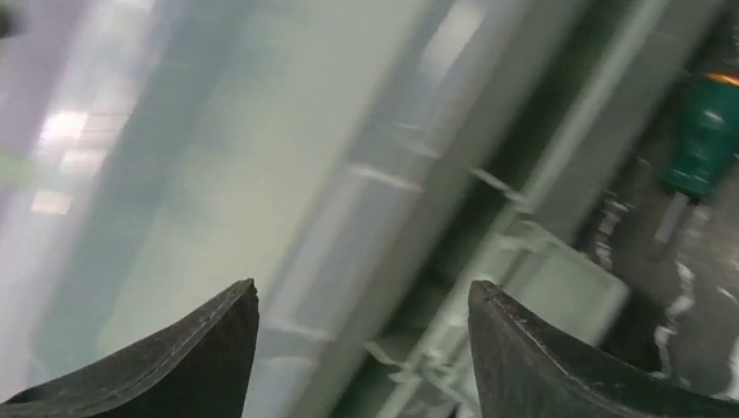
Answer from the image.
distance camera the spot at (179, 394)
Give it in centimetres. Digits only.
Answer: 8.7
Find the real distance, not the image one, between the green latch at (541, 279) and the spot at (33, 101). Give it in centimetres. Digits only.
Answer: 65.8
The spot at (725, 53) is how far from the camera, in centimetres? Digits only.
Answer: 30.1
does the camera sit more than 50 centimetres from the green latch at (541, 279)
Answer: No
